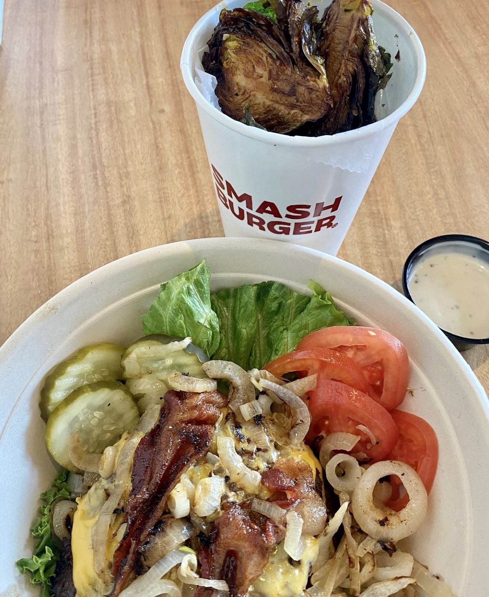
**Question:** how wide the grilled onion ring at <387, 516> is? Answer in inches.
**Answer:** 1.3 inches.

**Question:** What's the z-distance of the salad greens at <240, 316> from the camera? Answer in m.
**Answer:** 0.362 meters.

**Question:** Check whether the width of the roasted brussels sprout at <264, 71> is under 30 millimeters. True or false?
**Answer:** False.

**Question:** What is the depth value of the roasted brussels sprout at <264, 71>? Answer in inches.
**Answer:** 12.2 inches.

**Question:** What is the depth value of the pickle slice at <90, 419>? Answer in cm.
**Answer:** 33.3 centimeters.

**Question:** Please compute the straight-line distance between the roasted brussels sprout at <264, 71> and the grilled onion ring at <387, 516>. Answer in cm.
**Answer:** 19.4 centimeters.

